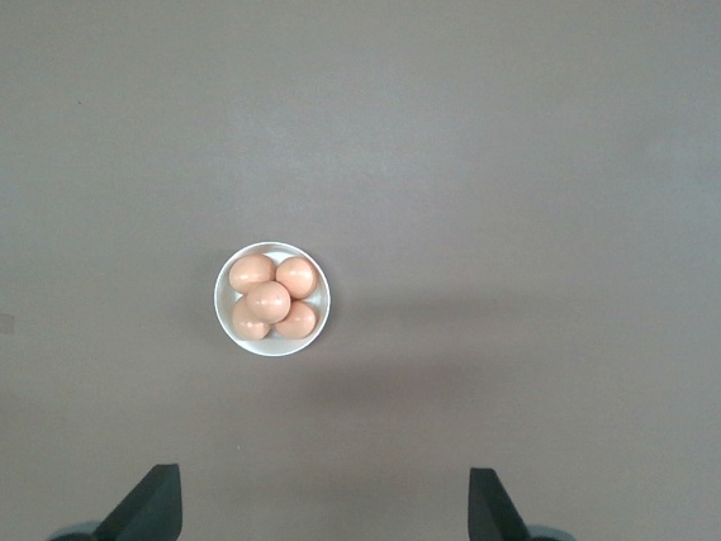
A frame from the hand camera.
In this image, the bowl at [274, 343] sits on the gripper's left.
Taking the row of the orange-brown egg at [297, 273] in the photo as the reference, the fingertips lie below it.
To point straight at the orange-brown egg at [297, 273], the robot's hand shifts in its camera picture up.
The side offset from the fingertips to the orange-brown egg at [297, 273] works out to 52 millimeters to the left.
